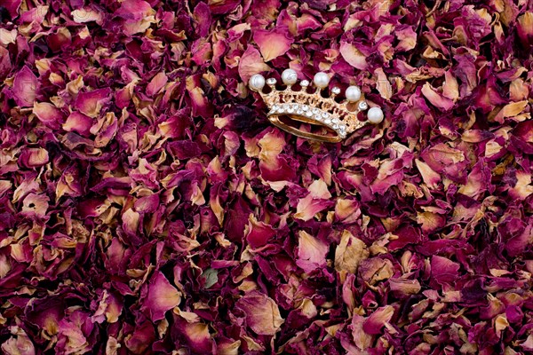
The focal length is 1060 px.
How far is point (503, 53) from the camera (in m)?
0.40
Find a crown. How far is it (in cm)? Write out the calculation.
Position in the image: (314, 106)
Endpoints: (250, 87), (381, 121)
Size in pixels = √((381 - 250)² + (121 - 87)²) = 135 px
True size ≈ 4.9 cm
Distance = focal length × true size / size in pixels = 1060 × 4.9 / 135 = 38.5 cm
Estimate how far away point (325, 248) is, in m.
0.37
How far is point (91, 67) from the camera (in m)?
0.40
